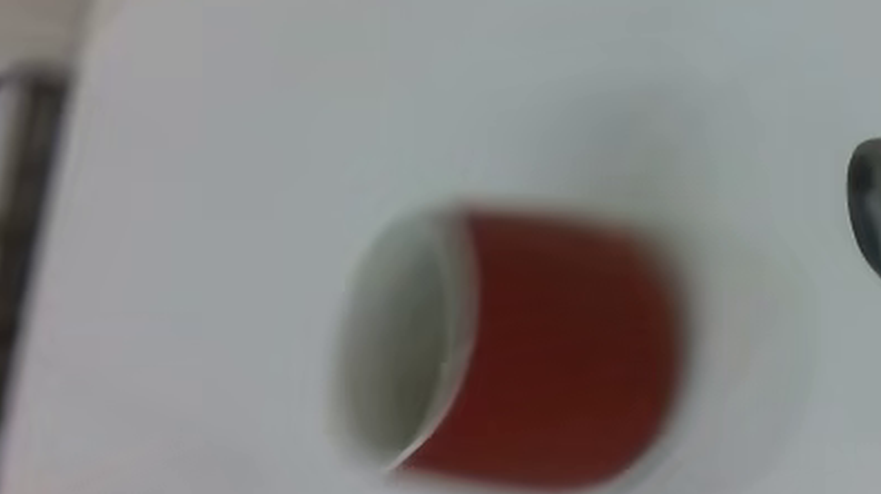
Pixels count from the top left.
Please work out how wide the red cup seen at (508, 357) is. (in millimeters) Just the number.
109
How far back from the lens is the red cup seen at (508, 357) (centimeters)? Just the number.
39.2
